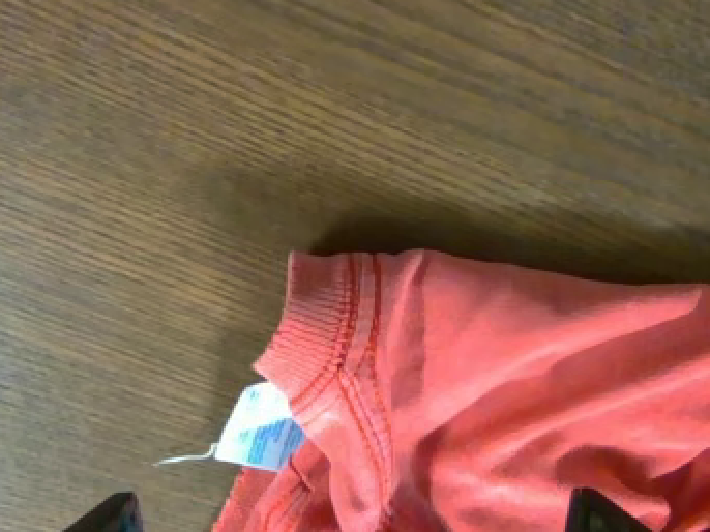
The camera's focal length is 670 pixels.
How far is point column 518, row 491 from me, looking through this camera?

7.2 in

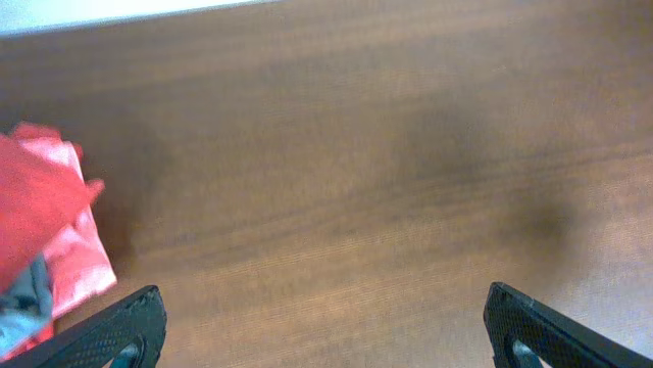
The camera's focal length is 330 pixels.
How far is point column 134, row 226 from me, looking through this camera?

14.1 in

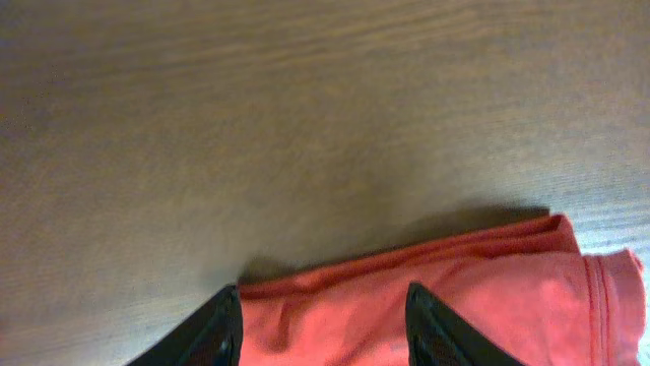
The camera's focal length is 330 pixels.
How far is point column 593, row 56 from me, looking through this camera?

8.8 in

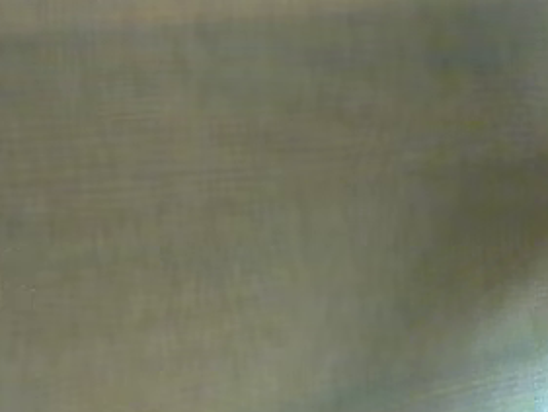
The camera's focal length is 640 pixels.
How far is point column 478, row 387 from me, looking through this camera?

14.5 in

